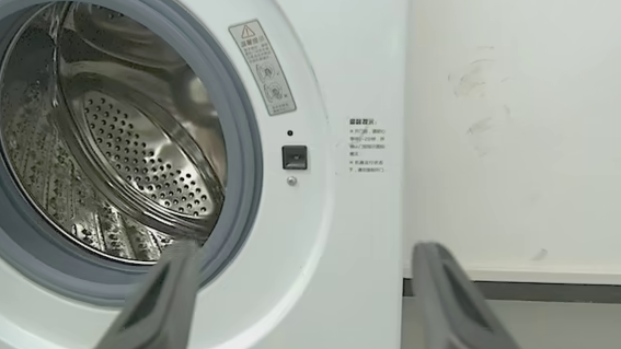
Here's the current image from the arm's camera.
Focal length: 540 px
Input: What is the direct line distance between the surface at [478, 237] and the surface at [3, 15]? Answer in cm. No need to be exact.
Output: 90 cm
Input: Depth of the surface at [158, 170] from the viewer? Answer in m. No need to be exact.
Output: 0.91 m
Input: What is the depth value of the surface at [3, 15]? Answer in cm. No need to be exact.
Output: 49 cm
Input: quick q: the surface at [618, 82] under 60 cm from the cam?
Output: no
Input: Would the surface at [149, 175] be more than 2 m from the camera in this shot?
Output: no
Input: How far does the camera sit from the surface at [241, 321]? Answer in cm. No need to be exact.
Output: 55 cm
